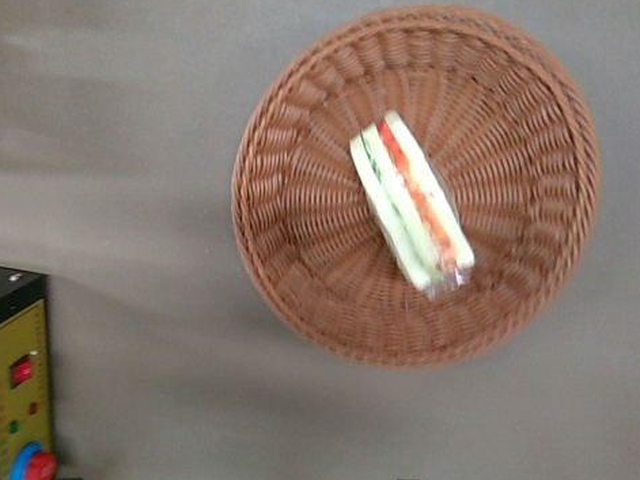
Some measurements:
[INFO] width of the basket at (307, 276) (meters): 0.29
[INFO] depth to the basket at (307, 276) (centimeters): 51
